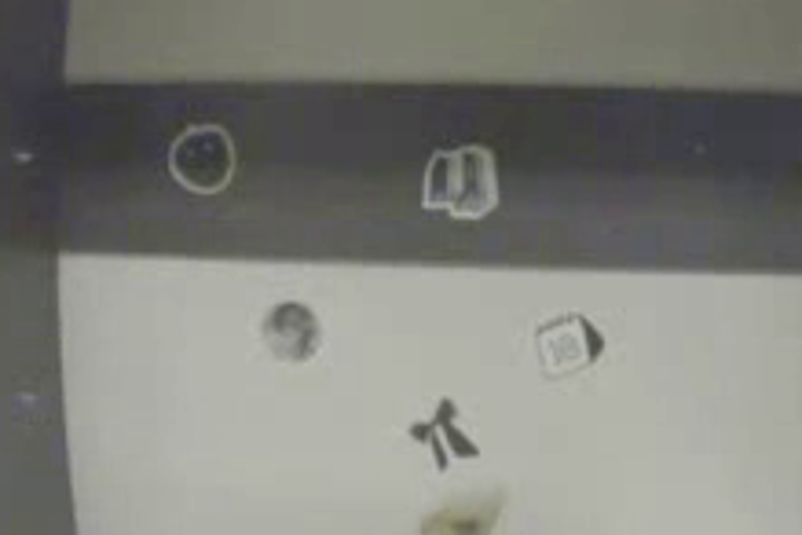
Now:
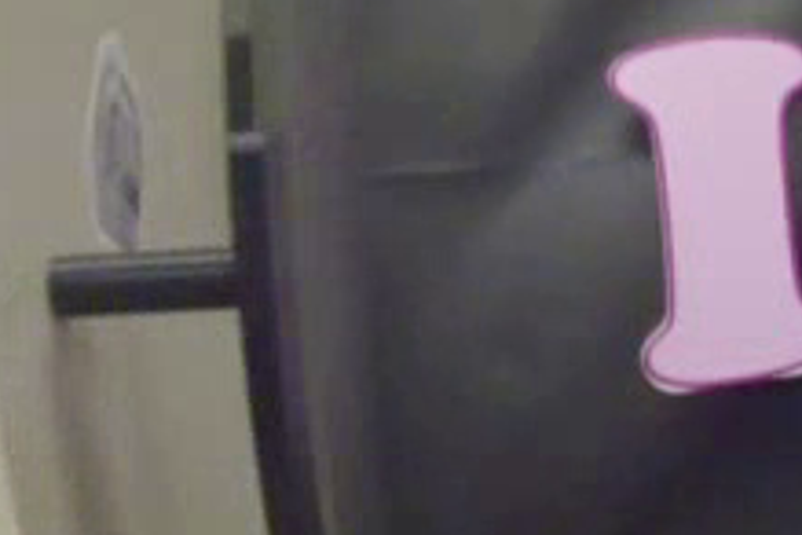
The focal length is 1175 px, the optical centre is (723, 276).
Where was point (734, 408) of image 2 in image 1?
out of view
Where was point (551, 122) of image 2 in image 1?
out of view
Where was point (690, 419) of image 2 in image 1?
out of view
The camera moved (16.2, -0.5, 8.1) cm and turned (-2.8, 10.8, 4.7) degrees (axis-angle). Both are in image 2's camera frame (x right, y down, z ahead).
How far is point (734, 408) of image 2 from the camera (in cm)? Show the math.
Match in image 1: out of view, so can't triangulate
Depth by eye ≈ 97.1 cm
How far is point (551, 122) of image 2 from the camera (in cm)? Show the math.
Match in image 1: out of view, so can't triangulate
Depth by eye ≈ 92.1 cm
